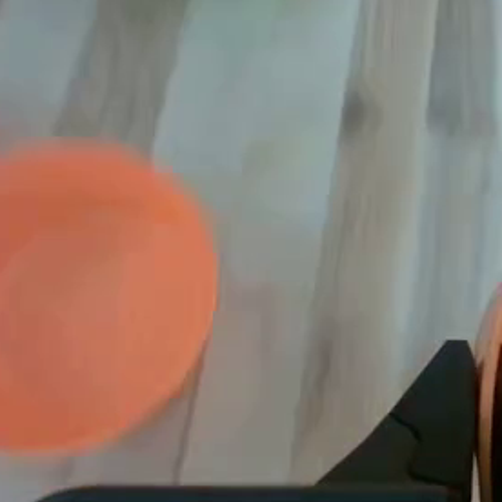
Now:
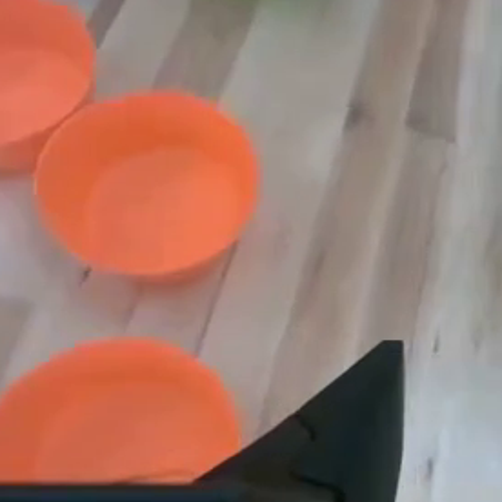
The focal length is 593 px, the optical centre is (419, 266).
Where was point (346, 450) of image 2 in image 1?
on the gripper
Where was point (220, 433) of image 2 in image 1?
out of view
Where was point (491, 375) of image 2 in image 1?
out of view
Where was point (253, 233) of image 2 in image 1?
[229, 323]
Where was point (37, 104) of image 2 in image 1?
out of view
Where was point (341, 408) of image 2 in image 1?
on the gripper
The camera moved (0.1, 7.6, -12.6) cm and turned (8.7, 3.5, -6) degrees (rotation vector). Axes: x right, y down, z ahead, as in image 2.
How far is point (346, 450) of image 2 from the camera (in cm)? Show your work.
In image 1: it moves with the camera, so can't triangulate
Estimated depth ≈ 6.6 cm
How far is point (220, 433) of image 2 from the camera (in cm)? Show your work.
In image 1: out of view, so can't triangulate
Estimated depth ≈ 31.1 cm
